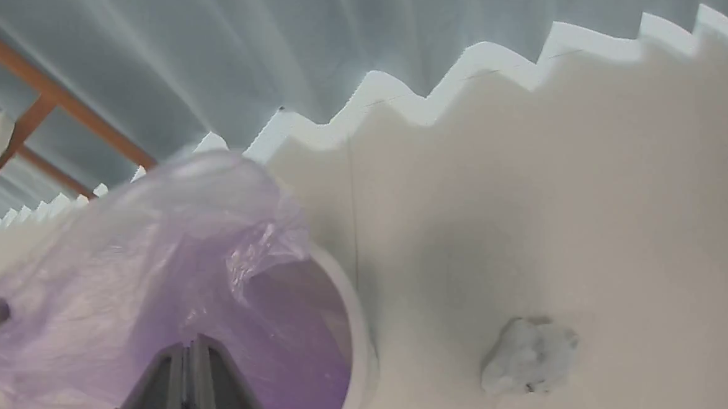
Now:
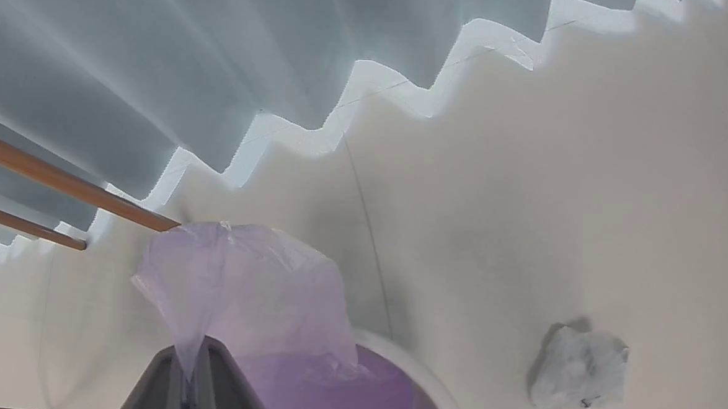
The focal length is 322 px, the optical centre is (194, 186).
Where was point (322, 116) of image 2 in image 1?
[328, 114]
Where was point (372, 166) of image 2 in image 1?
[367, 162]
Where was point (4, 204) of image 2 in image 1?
[52, 157]
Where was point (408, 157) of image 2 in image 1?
[400, 157]
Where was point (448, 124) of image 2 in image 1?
[441, 134]
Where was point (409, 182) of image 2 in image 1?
[396, 178]
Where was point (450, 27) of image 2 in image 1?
[448, 46]
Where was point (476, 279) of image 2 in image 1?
[443, 268]
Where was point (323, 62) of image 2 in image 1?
[333, 68]
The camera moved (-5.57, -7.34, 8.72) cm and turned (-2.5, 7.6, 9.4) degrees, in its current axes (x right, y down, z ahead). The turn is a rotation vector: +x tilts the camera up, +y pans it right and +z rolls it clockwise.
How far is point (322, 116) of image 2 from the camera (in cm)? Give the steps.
Match in image 1: (328, 114)
Lens distortion: too large to triangulate
Depth by eye ≈ 48.5 cm
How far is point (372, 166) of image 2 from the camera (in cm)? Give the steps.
Match in image 1: (367, 162)
Lens distortion: too large to triangulate
Depth by eye ≈ 44.0 cm
